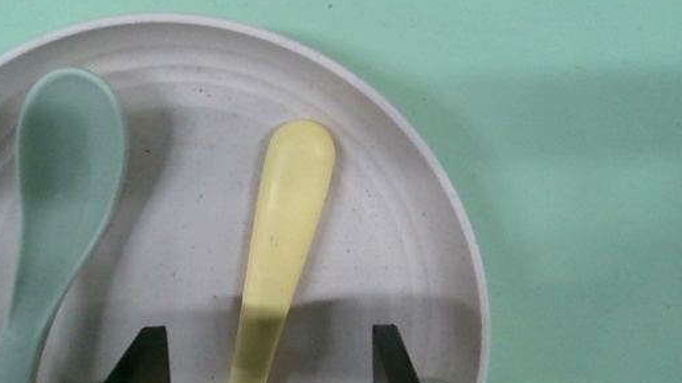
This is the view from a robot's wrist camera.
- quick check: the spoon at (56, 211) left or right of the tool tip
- The spoon at (56, 211) is positioned to the gripper's left.
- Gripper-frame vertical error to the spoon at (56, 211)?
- In the gripper's frame, the vertical correction needed to align with the spoon at (56, 211) is 1.7 inches up.
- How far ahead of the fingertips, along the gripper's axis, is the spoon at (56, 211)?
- Counting only the direction the gripper points, the spoon at (56, 211) is ahead of the jaw tips by 0.3 inches.
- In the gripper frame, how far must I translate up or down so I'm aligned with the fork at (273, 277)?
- The tool-frame vertical offset from the gripper line to the fork at (273, 277) comes out to 0.8 inches up.
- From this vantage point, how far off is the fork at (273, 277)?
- The fork at (273, 277) appears at a camera distance of 6.7 inches.
